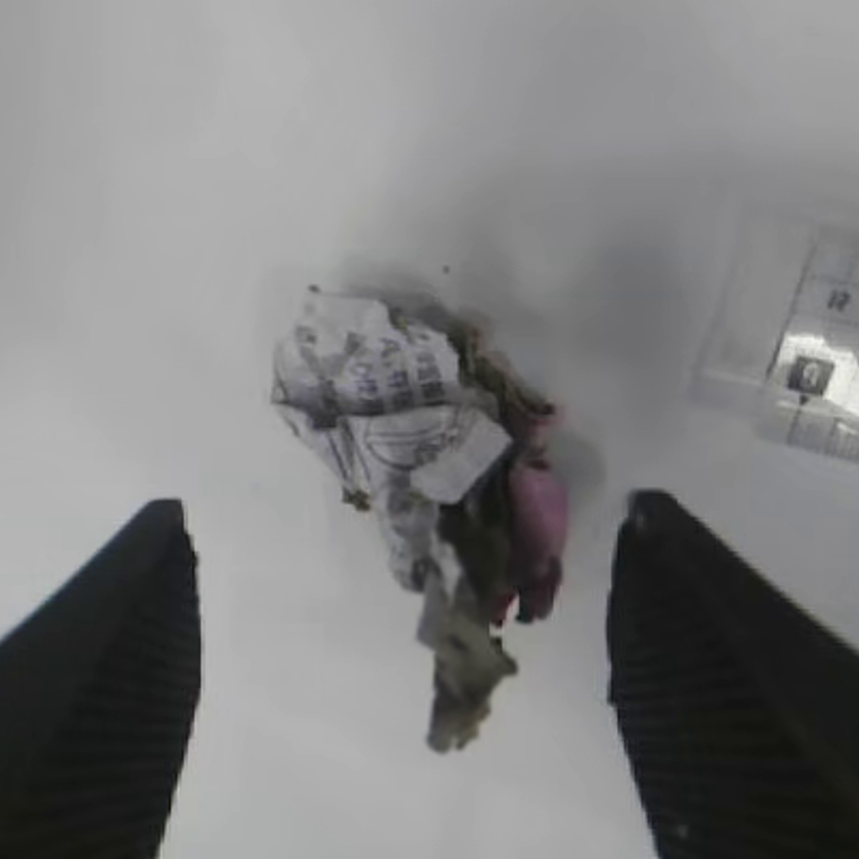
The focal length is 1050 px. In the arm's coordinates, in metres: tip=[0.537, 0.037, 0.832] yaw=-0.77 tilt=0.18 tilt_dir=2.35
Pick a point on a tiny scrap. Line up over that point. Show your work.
Tiny scrap: pixel (419, 419)
Spot straight below the gripper: (427, 419)
Offset right in the picture ≈ -0.001 m
Offset up in the picture ≈ -0.004 m
Picture right, in the arm's axes = (cos(yaw), sin(yaw)) = (cos(-0.77), sin(-0.77)) = (0.718, -0.696)
Picture up, in the arm's axes = (-sin(yaw), cos(yaw)) = (0.696, 0.718)
Move = offset right · picture right + offset up · picture up = -0.001 · (0.718, -0.696) + (-0.004) · (0.696, 0.718) = (-0.004, -0.002) m
Goal = tip + move = (0.537, 0.037) + (-0.004, -0.002) = (0.533, 0.035) m
Length of the move = √((-0.004)² + (-0.002)²) = 0.004 m
Lined up to begin with (within 0.02 m)? 0.004 < 0.02, so yes
